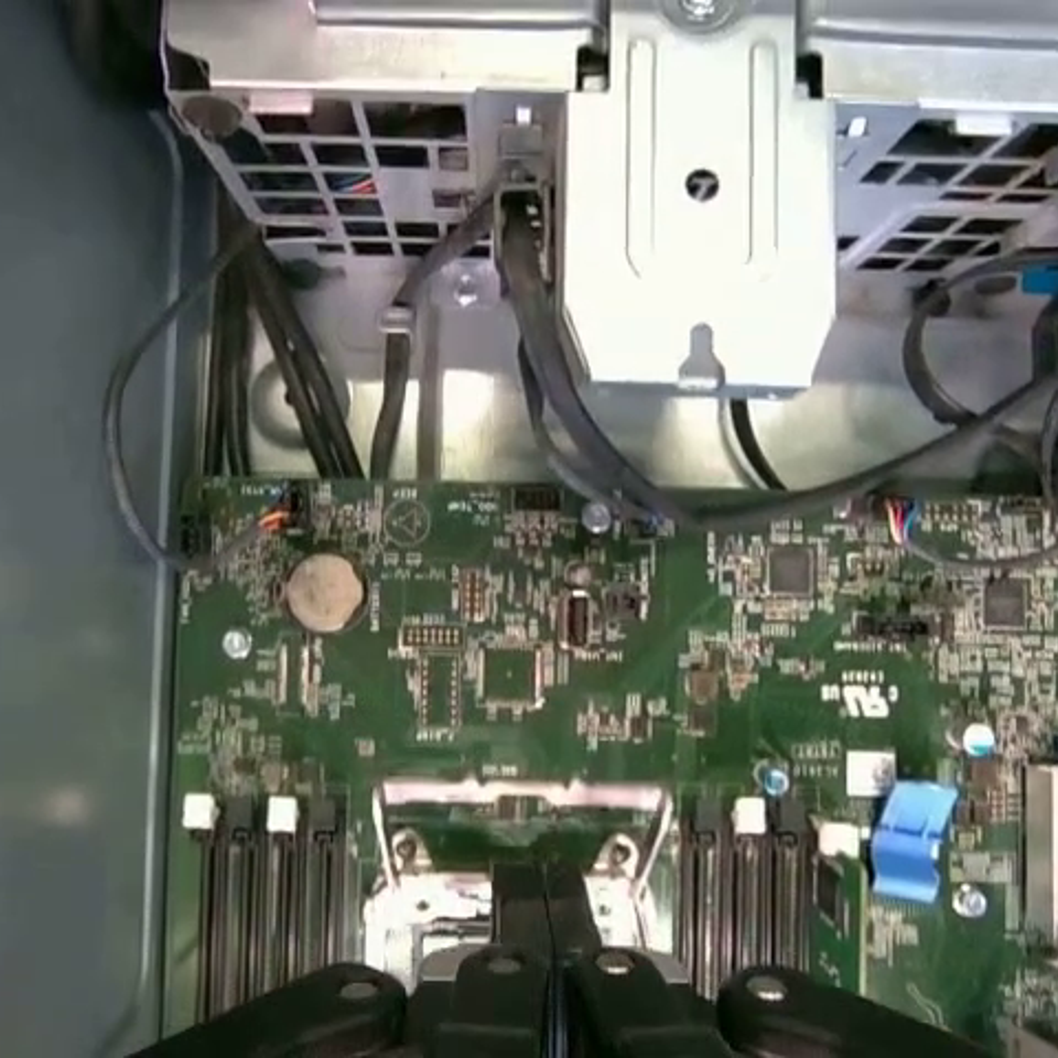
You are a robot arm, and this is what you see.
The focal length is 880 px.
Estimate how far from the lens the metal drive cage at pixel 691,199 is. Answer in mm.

It's roughly 153mm from the lens.

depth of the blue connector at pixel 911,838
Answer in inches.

The depth is 8.9in.

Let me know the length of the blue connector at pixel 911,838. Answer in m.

Maybe 0.032m.

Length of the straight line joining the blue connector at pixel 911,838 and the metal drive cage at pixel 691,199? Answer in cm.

It comes to 17.2cm.

